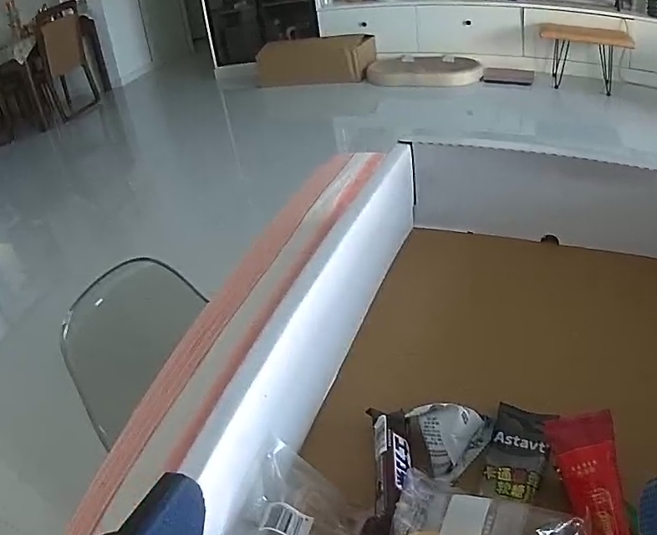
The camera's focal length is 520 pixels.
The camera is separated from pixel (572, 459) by 24.8 cm.
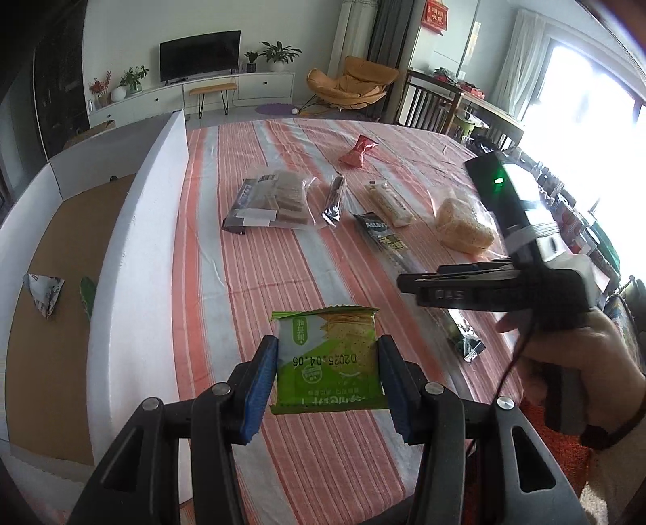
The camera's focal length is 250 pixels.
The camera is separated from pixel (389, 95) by 204.7 cm.
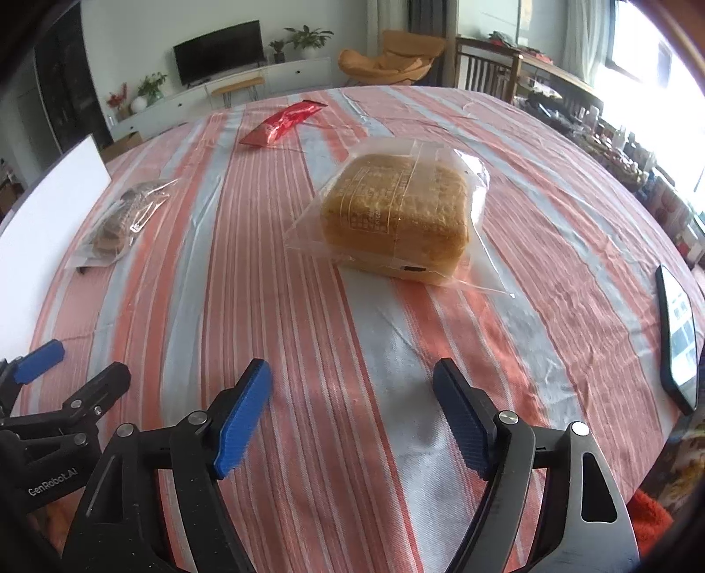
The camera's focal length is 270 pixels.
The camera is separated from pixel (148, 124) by 176.8 cm.
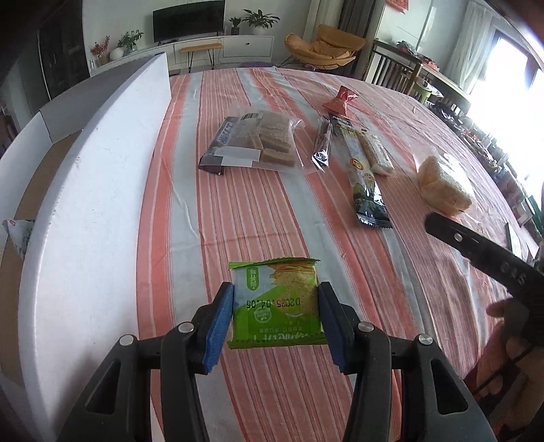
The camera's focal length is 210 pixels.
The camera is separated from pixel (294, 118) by 26.8 cm.
